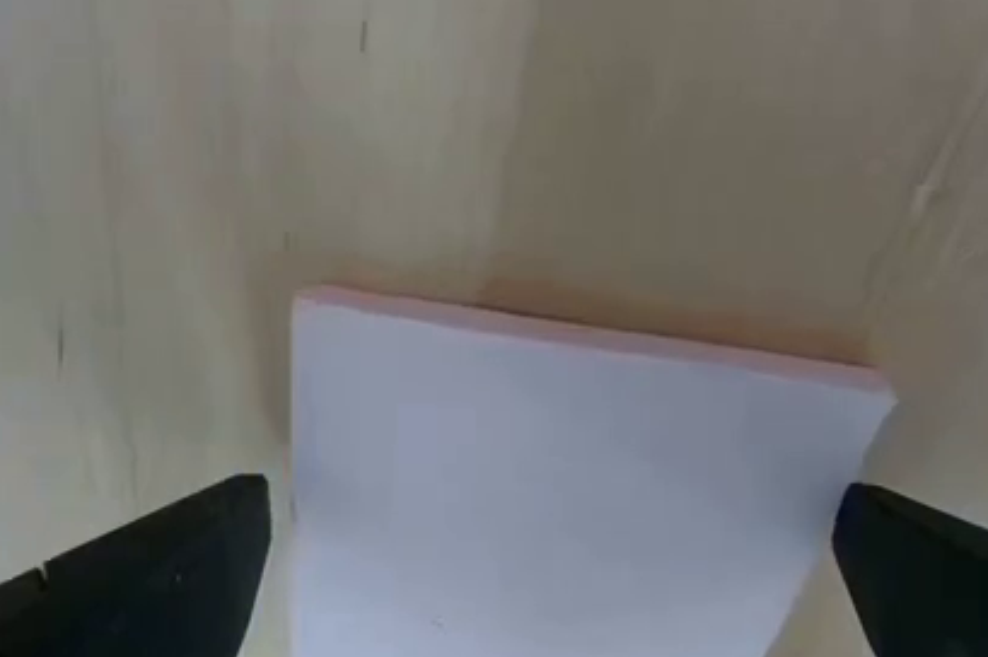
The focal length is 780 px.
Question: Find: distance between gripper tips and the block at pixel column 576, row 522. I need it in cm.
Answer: 0.7

